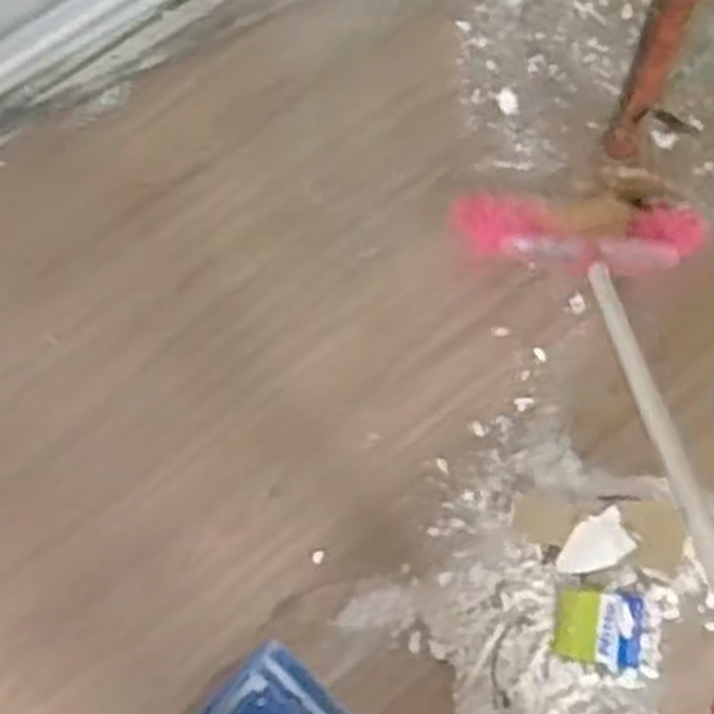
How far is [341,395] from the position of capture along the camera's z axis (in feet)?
4.500

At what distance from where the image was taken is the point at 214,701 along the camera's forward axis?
1160mm

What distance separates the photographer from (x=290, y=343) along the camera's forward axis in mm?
1378

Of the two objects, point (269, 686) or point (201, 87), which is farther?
point (201, 87)

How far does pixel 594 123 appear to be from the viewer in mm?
1448

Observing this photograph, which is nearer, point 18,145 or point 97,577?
point 97,577

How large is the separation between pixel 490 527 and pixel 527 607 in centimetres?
10.3

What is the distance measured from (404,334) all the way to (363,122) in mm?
303

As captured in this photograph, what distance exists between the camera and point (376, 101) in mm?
1485

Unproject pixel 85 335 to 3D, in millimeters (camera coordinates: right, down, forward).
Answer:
(-345, -27, 1419)

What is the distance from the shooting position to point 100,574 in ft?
4.391

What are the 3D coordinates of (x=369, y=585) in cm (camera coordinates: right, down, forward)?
(1.5, 27.5, 131.4)

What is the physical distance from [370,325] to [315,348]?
0.077 meters

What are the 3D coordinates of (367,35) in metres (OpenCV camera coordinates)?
(0.015, -0.443, 1.516)

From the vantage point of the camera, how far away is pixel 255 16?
153.1 cm

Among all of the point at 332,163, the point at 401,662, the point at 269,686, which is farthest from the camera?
the point at 332,163

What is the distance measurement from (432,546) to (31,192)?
701mm

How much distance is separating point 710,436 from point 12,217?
3.086 ft

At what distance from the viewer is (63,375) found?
140.1cm

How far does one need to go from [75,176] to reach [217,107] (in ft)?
0.684

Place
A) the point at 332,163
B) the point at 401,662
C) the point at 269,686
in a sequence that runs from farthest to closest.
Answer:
the point at 332,163
the point at 401,662
the point at 269,686

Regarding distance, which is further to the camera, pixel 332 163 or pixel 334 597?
pixel 332 163

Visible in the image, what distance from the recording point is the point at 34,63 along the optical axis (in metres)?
1.499
